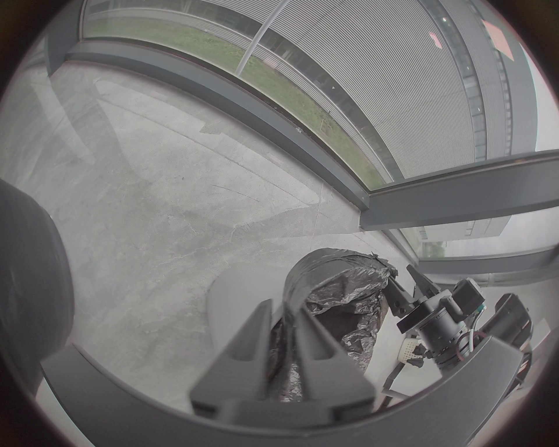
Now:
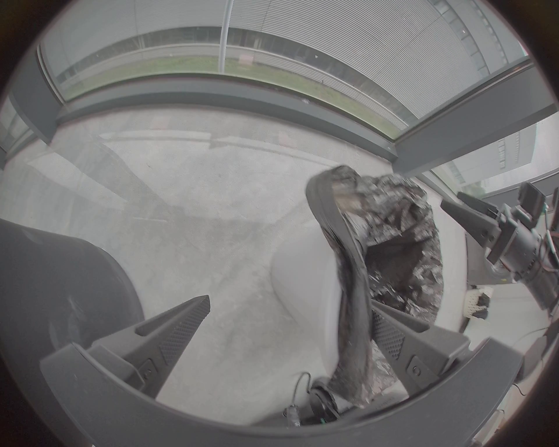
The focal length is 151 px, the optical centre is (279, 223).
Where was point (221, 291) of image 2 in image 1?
[152, 298]
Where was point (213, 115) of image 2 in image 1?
[202, 111]
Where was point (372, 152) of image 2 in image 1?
[346, 198]
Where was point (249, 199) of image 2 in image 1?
[205, 213]
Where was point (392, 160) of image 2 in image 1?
[363, 210]
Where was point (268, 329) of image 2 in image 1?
[192, 347]
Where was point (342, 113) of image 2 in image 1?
[330, 153]
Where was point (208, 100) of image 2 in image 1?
[203, 94]
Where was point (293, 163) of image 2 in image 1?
[263, 188]
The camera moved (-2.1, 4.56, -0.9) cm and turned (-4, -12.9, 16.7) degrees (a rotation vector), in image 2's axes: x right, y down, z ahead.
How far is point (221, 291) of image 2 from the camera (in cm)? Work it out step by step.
Match in image 1: (152, 298)
Lens distortion: too large to triangulate
Estimated depth ~ 27.9 cm
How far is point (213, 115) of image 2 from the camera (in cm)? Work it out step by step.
Match in image 1: (202, 111)
Lens distortion: too large to triangulate
Estimated depth ~ 32.0 cm
